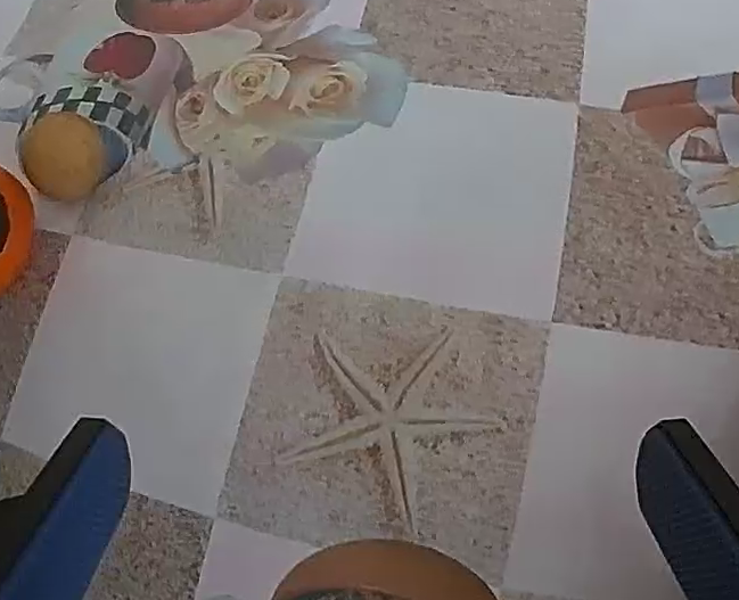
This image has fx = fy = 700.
Q1. i need the depth for point column 333, row 51
A1. 193 millimetres.

Q2. How far from point column 98, row 434 is point column 333, row 51?
A2. 134 millimetres.

Q3. Along the viewing direction, how far away is point column 173, row 105?
A3. 196 millimetres.

